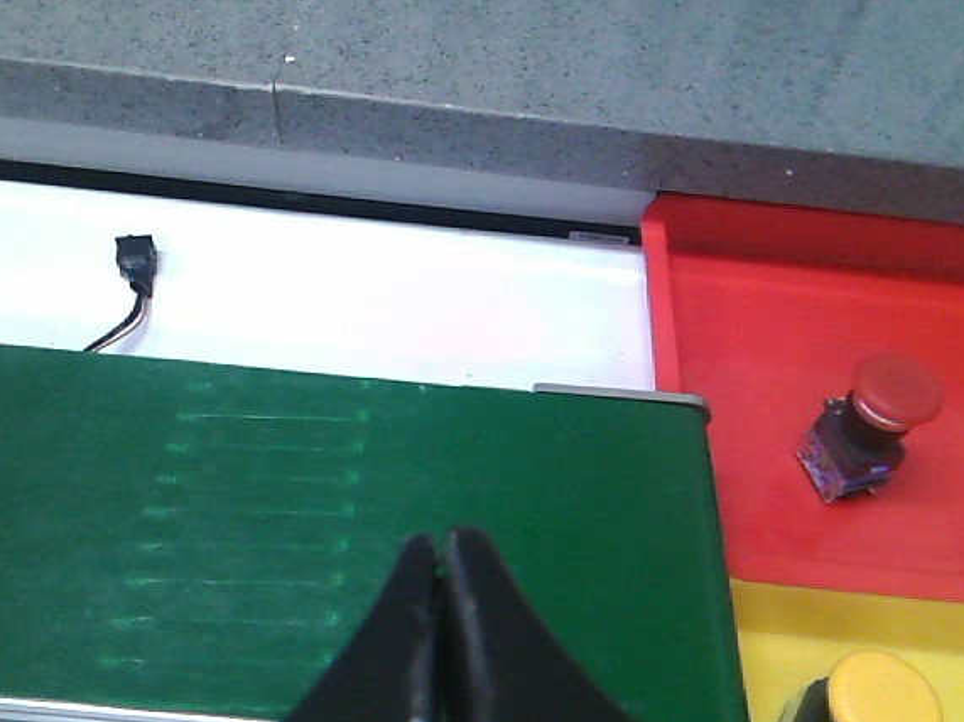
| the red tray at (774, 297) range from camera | 19.9 in |
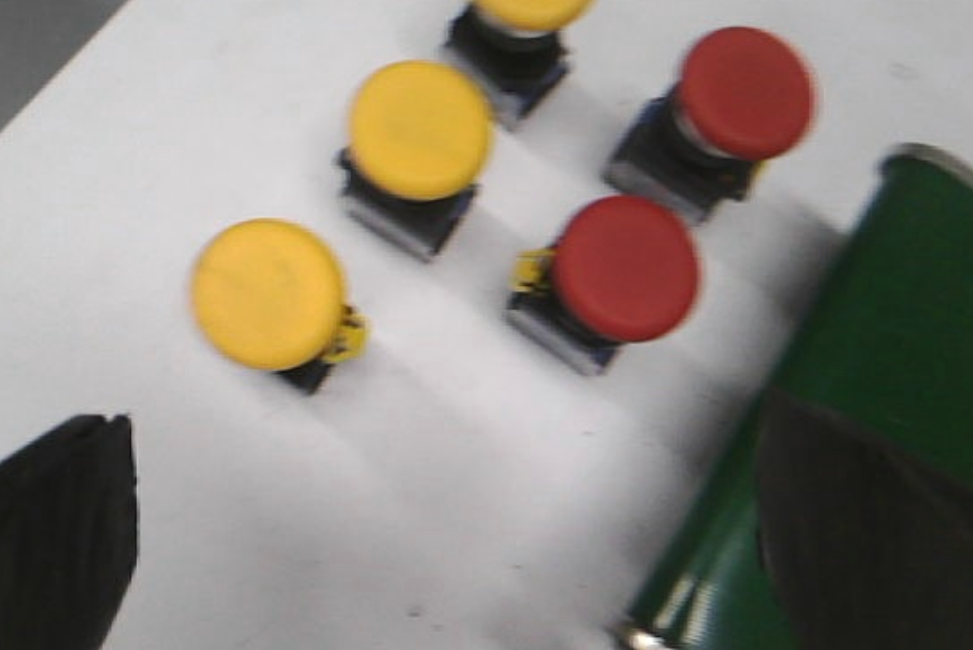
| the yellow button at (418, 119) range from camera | 9.0 in |
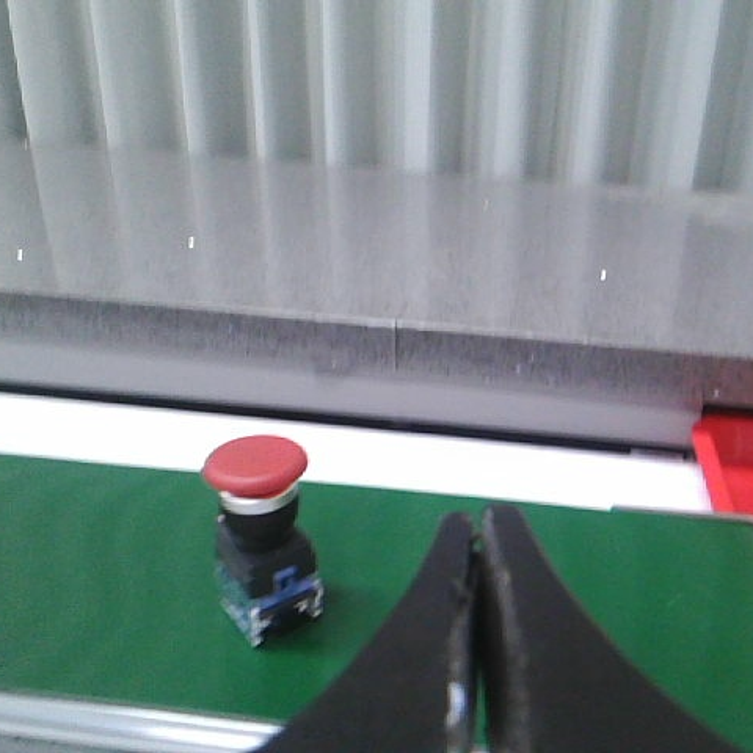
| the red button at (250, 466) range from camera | 10.9 in |
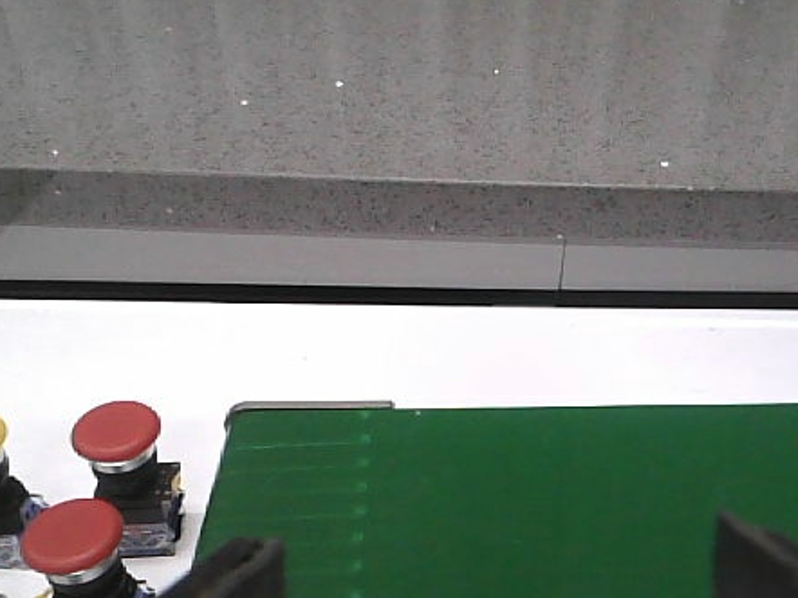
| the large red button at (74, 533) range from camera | 14.0 in |
